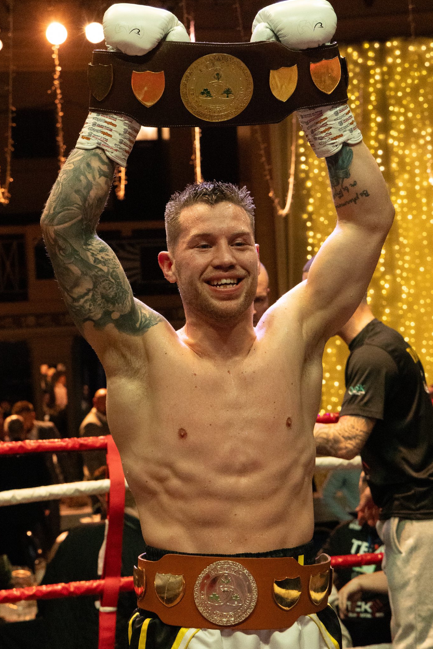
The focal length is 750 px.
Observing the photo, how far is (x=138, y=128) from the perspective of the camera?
4.93 ft

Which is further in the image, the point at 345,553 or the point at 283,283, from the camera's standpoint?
the point at 283,283

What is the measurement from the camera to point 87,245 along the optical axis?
4.75 ft

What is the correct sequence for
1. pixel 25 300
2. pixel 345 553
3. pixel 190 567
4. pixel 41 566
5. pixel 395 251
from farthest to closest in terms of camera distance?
pixel 25 300
pixel 395 251
pixel 41 566
pixel 345 553
pixel 190 567

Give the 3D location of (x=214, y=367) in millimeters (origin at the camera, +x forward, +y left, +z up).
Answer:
(1548, 5, -90)

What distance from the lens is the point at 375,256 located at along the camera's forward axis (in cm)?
160

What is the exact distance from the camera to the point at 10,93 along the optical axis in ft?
21.4

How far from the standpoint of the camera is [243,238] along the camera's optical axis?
157cm

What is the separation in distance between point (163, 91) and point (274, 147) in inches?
206

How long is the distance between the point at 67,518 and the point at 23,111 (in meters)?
4.58

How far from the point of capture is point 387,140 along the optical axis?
20.9ft

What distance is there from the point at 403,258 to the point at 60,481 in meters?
3.44

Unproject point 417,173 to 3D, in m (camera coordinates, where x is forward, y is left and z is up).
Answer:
(6.38, -1.72, 1.29)

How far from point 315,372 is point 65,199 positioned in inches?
25.5

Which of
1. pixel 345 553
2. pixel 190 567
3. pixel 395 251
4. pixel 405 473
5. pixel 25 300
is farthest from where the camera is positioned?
pixel 25 300

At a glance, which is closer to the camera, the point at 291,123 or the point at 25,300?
the point at 291,123

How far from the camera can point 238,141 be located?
23.8 feet

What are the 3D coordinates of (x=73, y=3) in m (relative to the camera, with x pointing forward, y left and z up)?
(6.46, 1.24, 2.77)

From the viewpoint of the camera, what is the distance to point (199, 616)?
1407 mm

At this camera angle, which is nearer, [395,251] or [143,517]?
[143,517]

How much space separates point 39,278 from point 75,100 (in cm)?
197

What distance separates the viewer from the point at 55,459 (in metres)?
5.03

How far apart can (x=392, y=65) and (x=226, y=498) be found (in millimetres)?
5745
